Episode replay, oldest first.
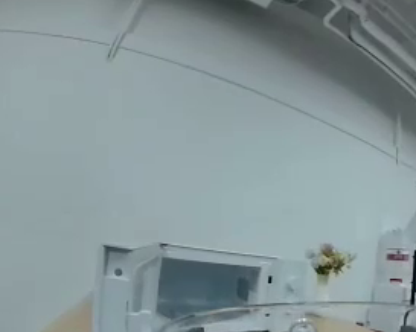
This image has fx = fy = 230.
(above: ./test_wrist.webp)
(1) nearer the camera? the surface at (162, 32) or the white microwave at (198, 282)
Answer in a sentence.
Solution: When the surface at (162, 32) and the white microwave at (198, 282) are compared by distance to the camera, the closer is the white microwave at (198, 282).
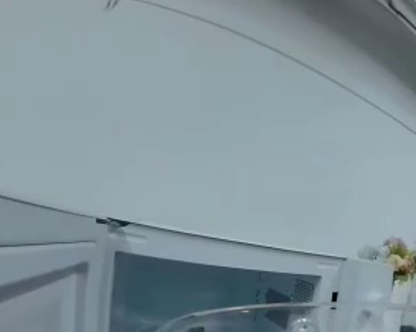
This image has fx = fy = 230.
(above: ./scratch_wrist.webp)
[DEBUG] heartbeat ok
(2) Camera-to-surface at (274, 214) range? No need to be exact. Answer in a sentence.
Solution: The surface at (274, 214) appears at a camera distance of 1.1 metres.
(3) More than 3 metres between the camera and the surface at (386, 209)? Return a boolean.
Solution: False
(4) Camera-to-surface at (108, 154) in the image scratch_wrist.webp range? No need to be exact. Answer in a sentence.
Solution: The z-distance from the camera to the surface at (108, 154) in the image scratch_wrist.webp is 1.1 metres.
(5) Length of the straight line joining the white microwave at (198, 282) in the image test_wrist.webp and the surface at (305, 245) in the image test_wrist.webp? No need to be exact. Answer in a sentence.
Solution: The segment joining the white microwave at (198, 282) in the image test_wrist.webp and the surface at (305, 245) in the image test_wrist.webp has a length of 1.0 metres.
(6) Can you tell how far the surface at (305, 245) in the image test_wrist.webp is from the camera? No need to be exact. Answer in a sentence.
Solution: Relative to the camera, the surface at (305, 245) in the image test_wrist.webp sits at a depth of 1.5 metres.
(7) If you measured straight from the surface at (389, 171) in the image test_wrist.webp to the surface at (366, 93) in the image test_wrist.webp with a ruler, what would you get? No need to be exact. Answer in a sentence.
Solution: The distance from the surface at (389, 171) in the image test_wrist.webp to the surface at (366, 93) in the image test_wrist.webp is 0.9 metres.
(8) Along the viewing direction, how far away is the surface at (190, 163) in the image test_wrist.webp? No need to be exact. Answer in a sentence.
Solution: The surface at (190, 163) in the image test_wrist.webp lies at roughly 1.5 metres from the camera.
